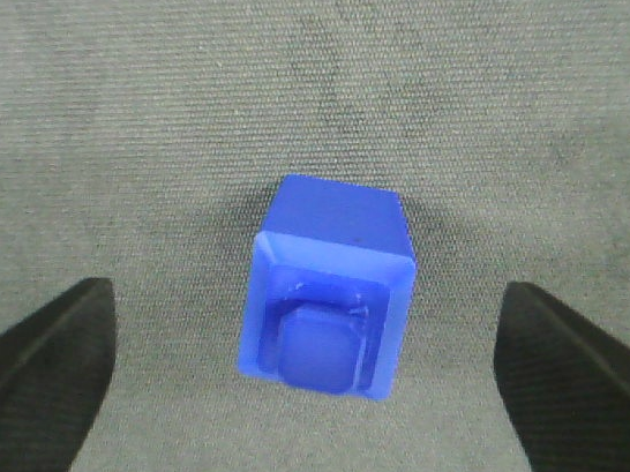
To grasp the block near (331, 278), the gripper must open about 4.4 cm.
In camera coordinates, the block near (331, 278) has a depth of 15.2 cm.
